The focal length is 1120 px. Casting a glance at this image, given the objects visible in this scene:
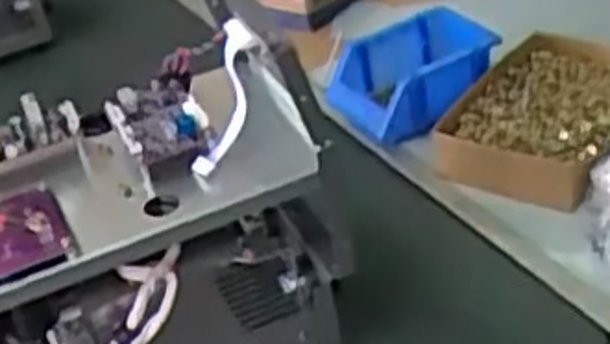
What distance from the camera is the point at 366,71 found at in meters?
1.141

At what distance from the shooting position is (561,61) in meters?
1.122

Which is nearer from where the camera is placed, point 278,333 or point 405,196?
point 278,333

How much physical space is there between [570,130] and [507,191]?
8.1 centimetres

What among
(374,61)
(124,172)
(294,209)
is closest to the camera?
(124,172)

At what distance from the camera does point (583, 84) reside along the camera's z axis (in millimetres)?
1098

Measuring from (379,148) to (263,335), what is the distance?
285 millimetres

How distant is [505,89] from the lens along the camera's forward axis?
1.097 metres

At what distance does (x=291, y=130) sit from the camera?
84.0 centimetres

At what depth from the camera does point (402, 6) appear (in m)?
1.317

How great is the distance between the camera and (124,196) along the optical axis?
78.1 centimetres

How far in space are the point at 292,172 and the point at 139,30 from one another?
2.495 ft

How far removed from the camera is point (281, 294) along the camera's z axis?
88.8cm

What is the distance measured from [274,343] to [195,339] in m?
0.063

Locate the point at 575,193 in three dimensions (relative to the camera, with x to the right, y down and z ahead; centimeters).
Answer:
(24.6, 1.9, 101.4)

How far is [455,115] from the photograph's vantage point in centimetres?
107.7

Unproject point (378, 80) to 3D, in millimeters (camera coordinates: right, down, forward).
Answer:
(75, -94, 1155)

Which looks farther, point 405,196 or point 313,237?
point 405,196

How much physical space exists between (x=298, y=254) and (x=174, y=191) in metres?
0.139

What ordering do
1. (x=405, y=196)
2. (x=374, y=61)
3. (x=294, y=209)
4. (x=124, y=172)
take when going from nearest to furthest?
(x=124, y=172) < (x=294, y=209) < (x=405, y=196) < (x=374, y=61)

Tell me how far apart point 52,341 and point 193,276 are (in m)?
0.155

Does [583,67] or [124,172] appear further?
[583,67]

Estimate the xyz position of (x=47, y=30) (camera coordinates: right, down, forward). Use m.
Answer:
(-0.310, -0.170, 1.355)
